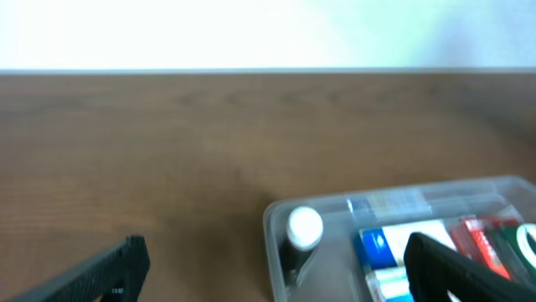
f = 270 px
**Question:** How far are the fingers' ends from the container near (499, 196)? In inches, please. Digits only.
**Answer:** 14.4

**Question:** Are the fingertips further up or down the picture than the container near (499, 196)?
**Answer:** down

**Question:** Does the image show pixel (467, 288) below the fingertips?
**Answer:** yes

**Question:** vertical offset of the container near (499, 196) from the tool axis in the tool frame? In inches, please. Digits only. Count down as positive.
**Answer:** 4.8

